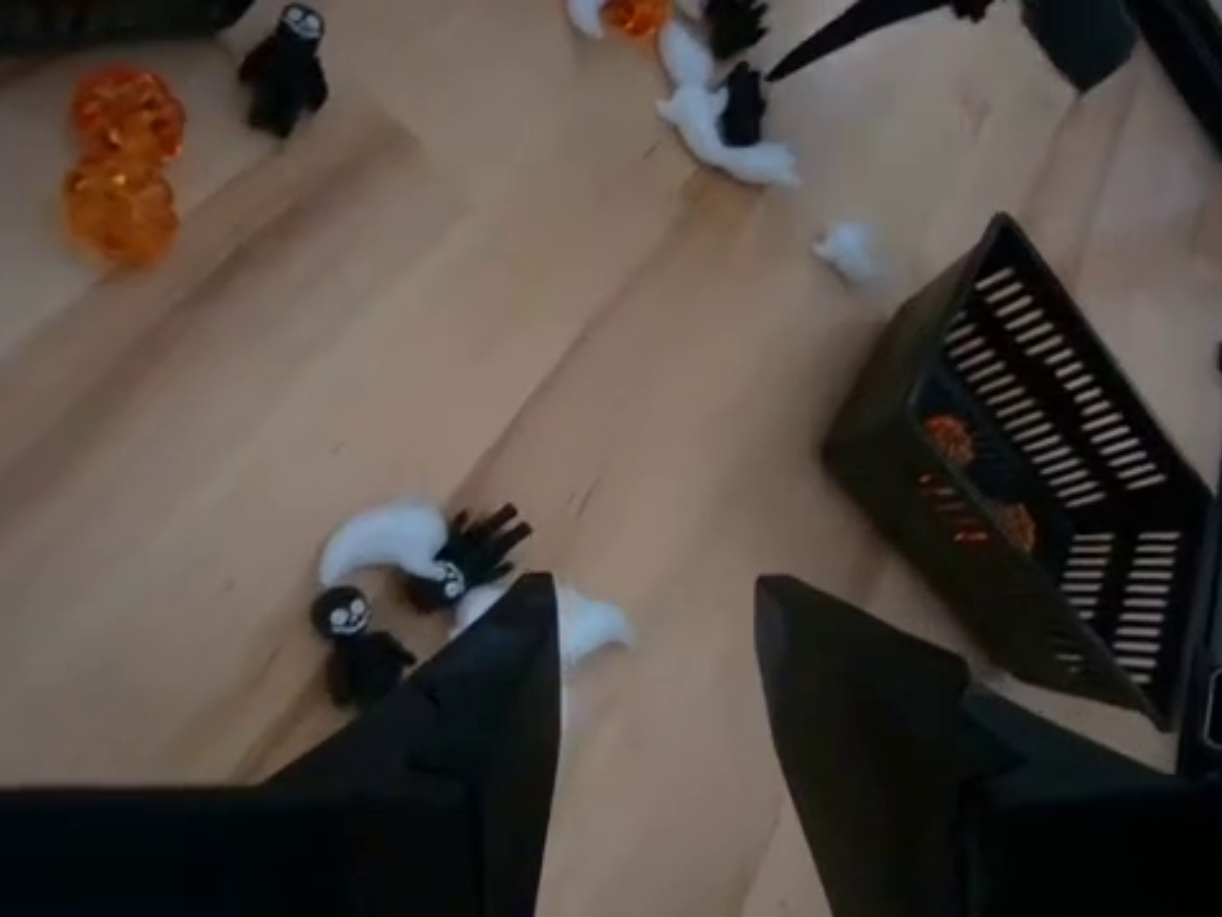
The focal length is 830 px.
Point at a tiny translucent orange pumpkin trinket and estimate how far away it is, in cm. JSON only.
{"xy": [118, 192], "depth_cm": 17.9}
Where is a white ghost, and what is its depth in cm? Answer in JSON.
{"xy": [395, 536], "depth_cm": 19.7}
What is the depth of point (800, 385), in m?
0.296
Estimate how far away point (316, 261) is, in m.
0.210
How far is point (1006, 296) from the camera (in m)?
0.307
